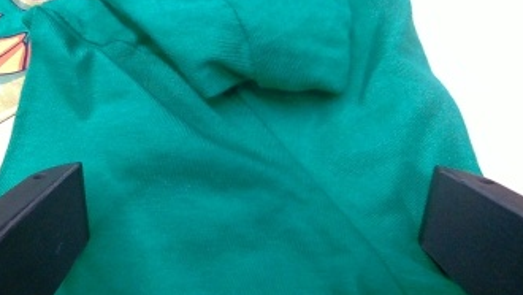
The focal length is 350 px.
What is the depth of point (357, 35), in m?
0.10
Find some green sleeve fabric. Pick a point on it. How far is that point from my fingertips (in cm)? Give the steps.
Where the fingertips would meet: pixel (245, 169), depth ≈ 11.2 cm
Green sleeve fabric: pixel (238, 94), depth ≈ 9.6 cm
Forward = object depth − fingertip depth = 9.6 − 11.2 = -1.6 cm
Right of the fingertips ≈ -0.3 cm
Down from the fingertips ≈ -2.2 cm
Total distance = √(forward² + right² + down²) = √((-1.6)² + (-0.3)² + (-2.2)²) = 2.7 cm
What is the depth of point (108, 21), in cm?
10.7
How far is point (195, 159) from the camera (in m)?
0.09
